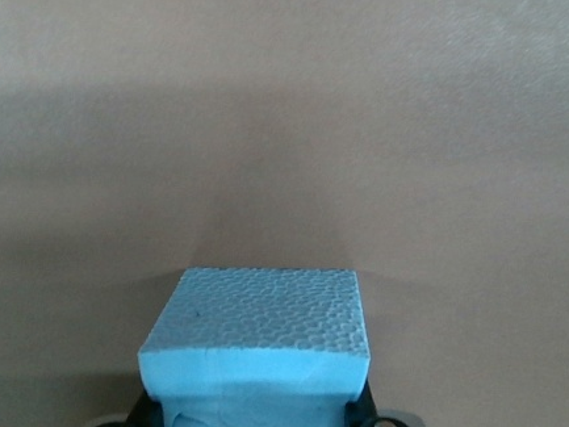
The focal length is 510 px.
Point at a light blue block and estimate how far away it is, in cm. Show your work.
Position in the image: (254, 358)
Endpoints: (147, 390), (362, 390)
Span in the image = 362 - 147 = 215 px
True span ~ 5.4 cm
Distance from the camera = focal length * true span / span in the image = 510 * 5.4 / 215 = 12.8 cm
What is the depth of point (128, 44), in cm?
16.4
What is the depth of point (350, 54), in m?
0.163
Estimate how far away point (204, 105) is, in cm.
16.8
